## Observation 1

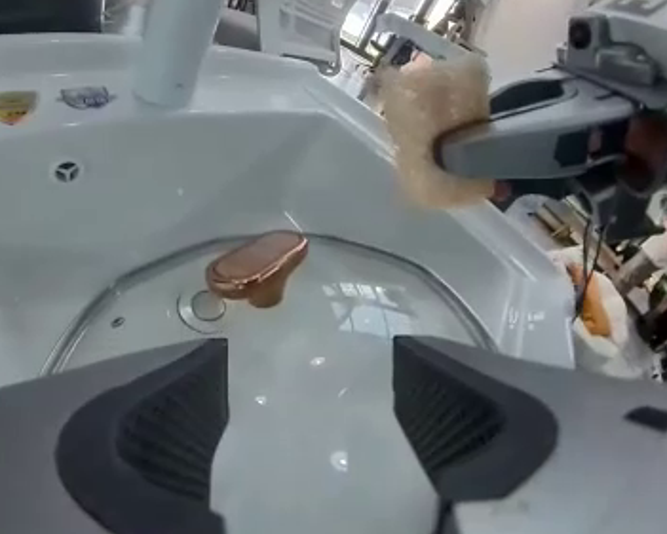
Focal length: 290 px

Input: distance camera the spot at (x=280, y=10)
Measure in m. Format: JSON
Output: {"result_m": 0.563}
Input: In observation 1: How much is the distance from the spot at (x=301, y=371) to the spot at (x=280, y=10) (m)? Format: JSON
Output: {"result_m": 0.852}
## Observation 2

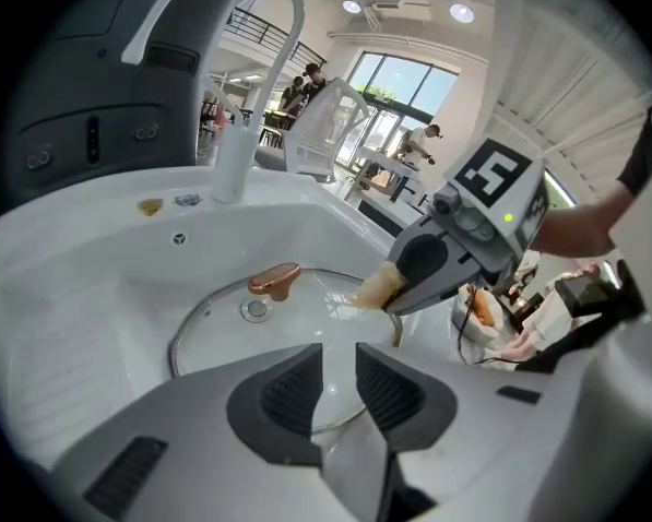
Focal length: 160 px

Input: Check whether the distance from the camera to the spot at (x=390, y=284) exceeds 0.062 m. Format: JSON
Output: {"result": true}
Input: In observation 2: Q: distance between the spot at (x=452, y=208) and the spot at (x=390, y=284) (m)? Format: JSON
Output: {"result_m": 0.093}
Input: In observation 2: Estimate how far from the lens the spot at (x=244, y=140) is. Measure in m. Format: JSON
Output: {"result_m": 0.180}
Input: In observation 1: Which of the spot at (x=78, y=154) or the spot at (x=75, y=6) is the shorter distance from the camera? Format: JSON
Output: {"result": "spot at (x=78, y=154)"}
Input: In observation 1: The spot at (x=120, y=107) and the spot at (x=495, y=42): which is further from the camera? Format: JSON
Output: {"result": "spot at (x=495, y=42)"}
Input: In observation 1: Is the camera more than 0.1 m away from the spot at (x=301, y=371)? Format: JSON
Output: {"result": true}
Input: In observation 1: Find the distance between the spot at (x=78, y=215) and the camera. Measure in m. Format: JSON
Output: {"result_m": 0.173}
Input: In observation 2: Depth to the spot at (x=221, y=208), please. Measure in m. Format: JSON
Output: {"result_m": 0.224}
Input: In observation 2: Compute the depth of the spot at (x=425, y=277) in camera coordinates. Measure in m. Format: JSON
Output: {"result_m": 0.143}
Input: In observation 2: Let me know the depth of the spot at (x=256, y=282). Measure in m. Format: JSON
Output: {"result_m": 0.175}
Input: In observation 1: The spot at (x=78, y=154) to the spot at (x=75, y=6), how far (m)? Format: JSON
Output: {"result_m": 0.325}
